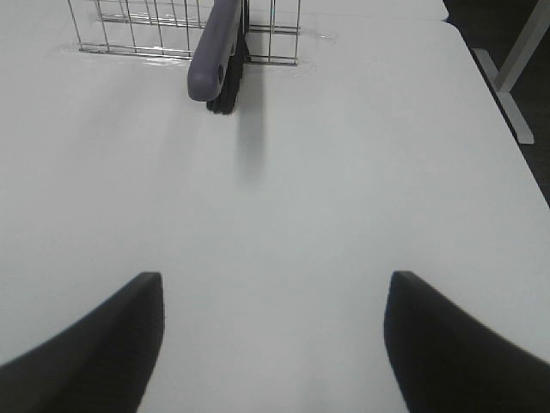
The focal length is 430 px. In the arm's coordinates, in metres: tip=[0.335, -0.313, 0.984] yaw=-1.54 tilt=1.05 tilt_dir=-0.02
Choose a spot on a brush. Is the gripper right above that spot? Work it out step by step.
Brush: at (213, 60)
Spot straight below the gripper: below the picture
Gap right in the picture ~ -0.037 m
Gap up in the picture ~ 0.262 m
Picture right, in the arm's axes = (cos(yaw), sin(yaw)) = (cos(-1.54), sin(-1.54)) = (0.031, -1.000)
Picture up, in the arm's axes = (-sin(yaw), cos(yaw)) = (1.000, 0.031)
Move = gap right * picture right + gap up * picture up = -0.037 * (0.031, -1.000) + 0.262 * (1.000, 0.031) = (0.261, 0.045) m
New position = tip + move = (0.335, -0.313) + (0.261, 0.045) = (0.596, -0.268) m
Length of the move = sqrt(0.261**2 + 0.045**2) = 0.265 m
Lined up (within 0.02 m)? 0.265 >= 0.02, so no
